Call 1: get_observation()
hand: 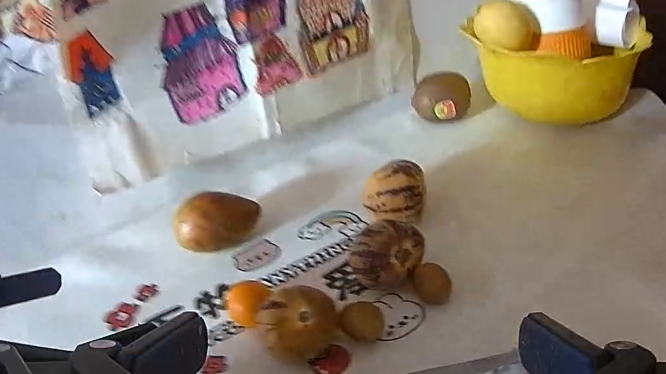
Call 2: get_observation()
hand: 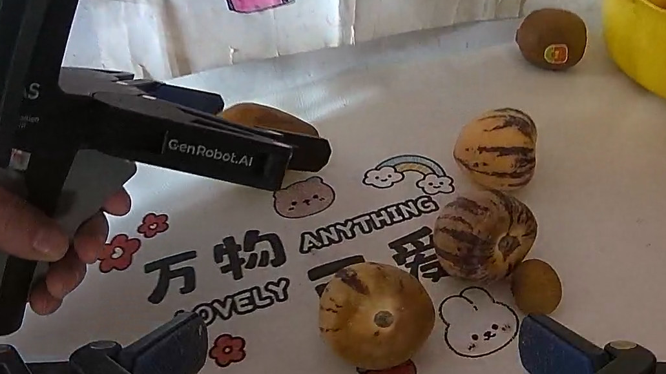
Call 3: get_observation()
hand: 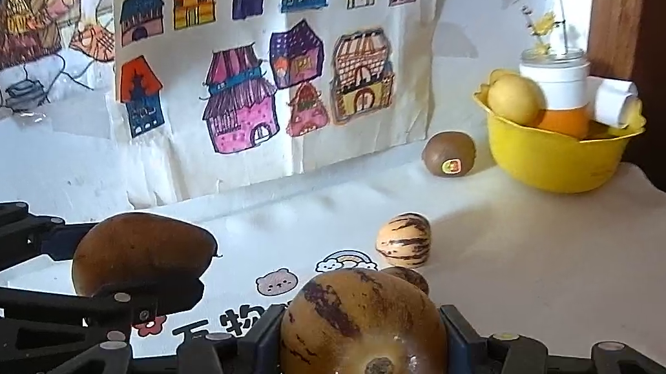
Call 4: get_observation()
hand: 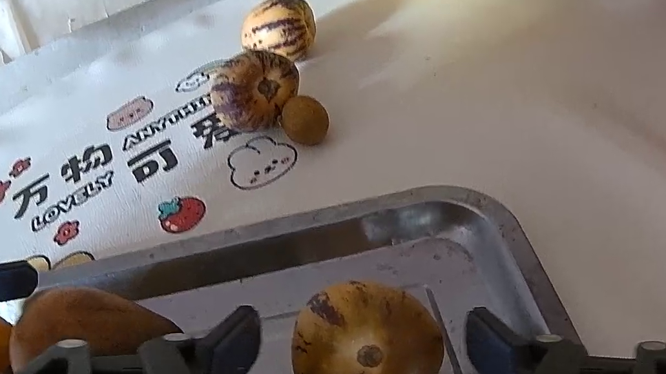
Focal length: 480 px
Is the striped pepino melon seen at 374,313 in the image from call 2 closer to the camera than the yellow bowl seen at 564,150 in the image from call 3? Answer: Yep
